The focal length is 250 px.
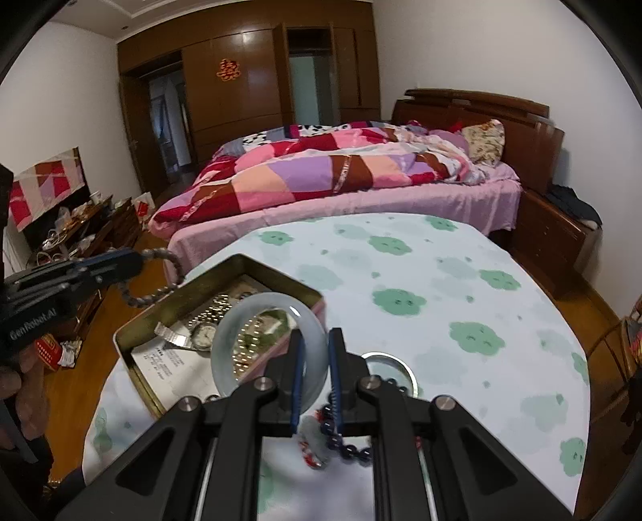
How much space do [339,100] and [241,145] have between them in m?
1.975

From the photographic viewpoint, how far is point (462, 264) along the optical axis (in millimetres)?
315

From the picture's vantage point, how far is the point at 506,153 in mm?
1104

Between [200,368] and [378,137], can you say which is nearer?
[200,368]

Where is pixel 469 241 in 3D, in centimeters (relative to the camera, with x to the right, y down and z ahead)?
(26.5, -5.4, 35.4)

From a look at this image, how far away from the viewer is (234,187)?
869mm

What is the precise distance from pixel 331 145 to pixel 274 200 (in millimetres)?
500

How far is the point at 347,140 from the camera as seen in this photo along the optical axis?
1.151 metres

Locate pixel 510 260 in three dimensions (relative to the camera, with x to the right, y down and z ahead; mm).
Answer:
(320, -21, 305)

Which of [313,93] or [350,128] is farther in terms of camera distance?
[313,93]

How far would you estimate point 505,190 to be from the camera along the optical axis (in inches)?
40.05

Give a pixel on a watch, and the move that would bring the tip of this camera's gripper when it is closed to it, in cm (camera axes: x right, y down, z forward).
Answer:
(200, 335), offset (-12.3, 3.1, 11.2)

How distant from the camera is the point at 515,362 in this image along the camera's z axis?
0.182m

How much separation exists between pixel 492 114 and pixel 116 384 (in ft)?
7.213

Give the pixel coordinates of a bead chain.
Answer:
(218, 311)

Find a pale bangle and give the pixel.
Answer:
[267, 353]

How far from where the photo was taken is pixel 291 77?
222.2 centimetres

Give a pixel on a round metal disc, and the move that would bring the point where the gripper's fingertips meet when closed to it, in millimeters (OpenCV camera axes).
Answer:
(391, 367), offset (74, 54, 88)

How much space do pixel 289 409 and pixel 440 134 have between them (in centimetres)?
175.1

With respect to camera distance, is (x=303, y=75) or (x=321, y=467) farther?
(x=303, y=75)

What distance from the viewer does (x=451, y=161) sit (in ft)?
3.402
